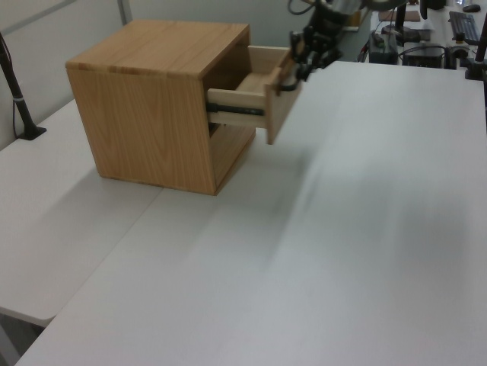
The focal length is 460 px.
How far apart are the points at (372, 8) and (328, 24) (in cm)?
13.9
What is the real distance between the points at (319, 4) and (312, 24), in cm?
4.6
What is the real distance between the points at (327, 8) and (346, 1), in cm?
4.5
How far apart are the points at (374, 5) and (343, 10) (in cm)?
12.0
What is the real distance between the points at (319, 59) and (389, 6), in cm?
23.8
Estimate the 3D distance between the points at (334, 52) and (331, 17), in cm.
10.1
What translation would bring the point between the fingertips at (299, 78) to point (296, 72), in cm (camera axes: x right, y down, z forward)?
-0.9, -1.2, -1.9
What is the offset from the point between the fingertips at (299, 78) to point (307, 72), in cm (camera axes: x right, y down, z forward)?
1.6, -1.1, -1.5
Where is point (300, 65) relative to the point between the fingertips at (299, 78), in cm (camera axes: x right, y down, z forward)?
-0.2, -2.4, -2.9
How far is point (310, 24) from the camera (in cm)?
102.2
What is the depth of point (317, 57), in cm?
106.7
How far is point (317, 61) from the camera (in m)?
1.08
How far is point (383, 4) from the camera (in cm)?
85.1
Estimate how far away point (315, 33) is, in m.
1.04
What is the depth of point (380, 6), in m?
0.86
